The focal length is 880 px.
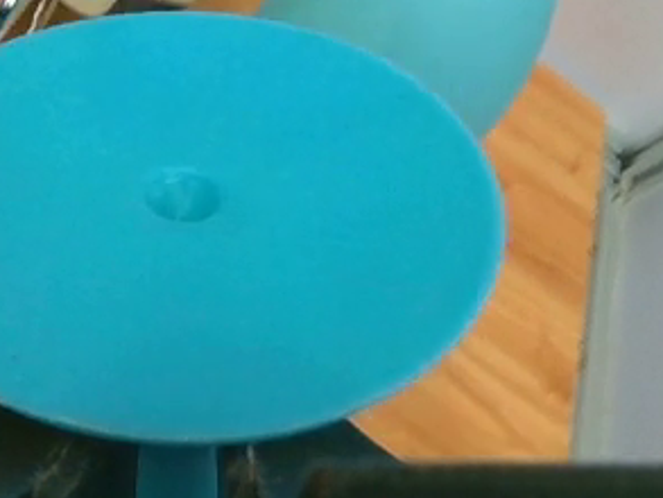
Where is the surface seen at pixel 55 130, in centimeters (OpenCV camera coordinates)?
(-3.5, -1.5, 10.7)

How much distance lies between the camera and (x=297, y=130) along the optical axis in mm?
113

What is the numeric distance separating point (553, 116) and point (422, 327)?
659 millimetres

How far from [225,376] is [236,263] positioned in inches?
0.58

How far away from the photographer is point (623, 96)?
76.8cm

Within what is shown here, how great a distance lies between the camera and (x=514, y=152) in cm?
67.3

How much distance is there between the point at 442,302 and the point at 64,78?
0.06 metres

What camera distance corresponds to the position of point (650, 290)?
2.337 ft

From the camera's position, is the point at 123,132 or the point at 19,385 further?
the point at 123,132

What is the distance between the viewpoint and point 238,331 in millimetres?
92

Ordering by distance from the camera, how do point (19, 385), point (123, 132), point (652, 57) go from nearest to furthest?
point (19, 385) < point (123, 132) < point (652, 57)

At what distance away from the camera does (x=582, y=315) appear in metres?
0.64

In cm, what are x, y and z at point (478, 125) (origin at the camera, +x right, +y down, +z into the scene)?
(4.1, -3.5, 25.4)

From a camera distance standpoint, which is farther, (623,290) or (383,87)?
(623,290)

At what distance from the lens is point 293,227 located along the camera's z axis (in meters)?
0.10

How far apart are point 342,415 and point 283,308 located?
14 millimetres

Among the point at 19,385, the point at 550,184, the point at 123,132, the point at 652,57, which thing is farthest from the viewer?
the point at 652,57

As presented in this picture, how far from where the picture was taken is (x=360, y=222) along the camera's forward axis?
0.10 m

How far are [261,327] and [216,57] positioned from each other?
4.5 cm

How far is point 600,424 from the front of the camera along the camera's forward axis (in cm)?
64.4

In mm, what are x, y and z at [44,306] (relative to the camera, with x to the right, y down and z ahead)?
(-30, 6, 89)

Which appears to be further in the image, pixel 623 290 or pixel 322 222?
pixel 623 290
